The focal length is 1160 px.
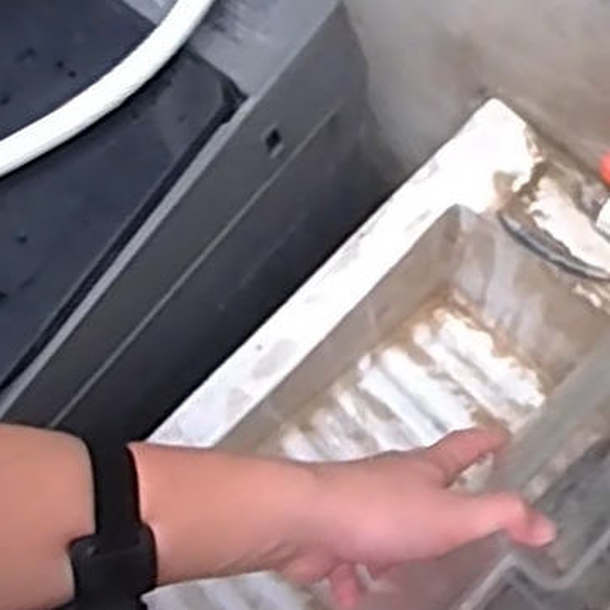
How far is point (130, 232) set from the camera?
70.6cm

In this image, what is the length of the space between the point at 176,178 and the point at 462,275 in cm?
27.2

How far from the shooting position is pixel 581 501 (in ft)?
1.860

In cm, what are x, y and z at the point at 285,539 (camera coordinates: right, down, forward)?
(-0.9, 10.5, 51.5)

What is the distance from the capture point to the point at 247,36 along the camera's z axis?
74.1 centimetres

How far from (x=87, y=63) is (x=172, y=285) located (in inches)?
5.72

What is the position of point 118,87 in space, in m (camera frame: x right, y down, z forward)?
(-0.108, -0.125, 0.699)

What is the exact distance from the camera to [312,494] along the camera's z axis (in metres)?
0.520

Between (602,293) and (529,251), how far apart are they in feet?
0.190

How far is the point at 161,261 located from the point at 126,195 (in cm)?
5.6

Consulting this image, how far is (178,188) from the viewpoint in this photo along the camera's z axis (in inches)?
28.29

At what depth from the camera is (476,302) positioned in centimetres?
89.5

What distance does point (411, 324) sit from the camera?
884mm

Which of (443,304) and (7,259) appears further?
(443,304)

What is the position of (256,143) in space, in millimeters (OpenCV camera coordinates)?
(-30, -101, 753)

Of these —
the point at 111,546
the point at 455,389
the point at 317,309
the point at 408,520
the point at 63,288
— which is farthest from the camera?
the point at 455,389

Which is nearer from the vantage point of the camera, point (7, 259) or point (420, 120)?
point (7, 259)

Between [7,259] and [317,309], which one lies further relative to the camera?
[317,309]

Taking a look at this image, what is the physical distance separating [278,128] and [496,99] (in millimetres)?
173

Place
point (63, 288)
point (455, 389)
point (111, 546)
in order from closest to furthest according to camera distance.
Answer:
point (111, 546) < point (63, 288) < point (455, 389)

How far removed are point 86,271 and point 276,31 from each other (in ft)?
0.625

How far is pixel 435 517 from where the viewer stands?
537mm

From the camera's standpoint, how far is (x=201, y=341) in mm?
835
